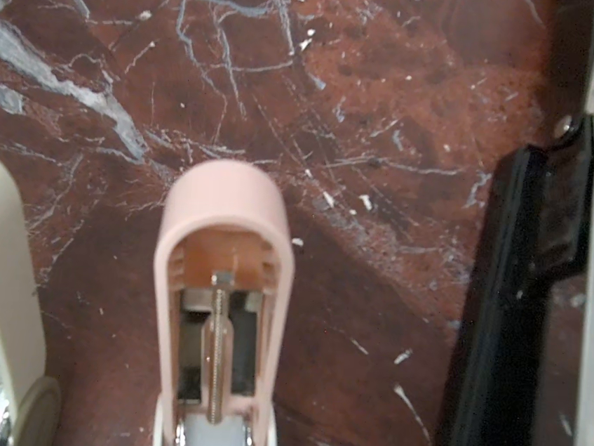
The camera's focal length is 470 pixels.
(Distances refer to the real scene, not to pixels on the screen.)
**Question:** Between pixel (416,305) and pixel (3,179), what's the distance?
**Answer:** 115 mm.

**Question:** Tell me how far into the scene pixel (329,301) sits, measured from the camera.
**Answer:** 143 mm.

**Question:** Distance of pixel (184,159) from the lens?
**Answer:** 153 mm.

**Question:** Between pixel (416,305) and pixel (3,179), which is further from where the shot was taken?
**Answer:** Pixel (416,305).

**Question:** depth of pixel (397,243) relative to pixel (415,423), how much more
**Answer:** 20 mm.

**Question:** Distance of pixel (397,32) from the lens?
**Answer:** 189 mm.

**Question:** Distance, pixel (415,423) to pixel (397,243)?
**Answer:** 49 mm.

**Question:** Let me check the distance from pixel (184,159) to pixel (329,301).
**Answer:** 62 mm.

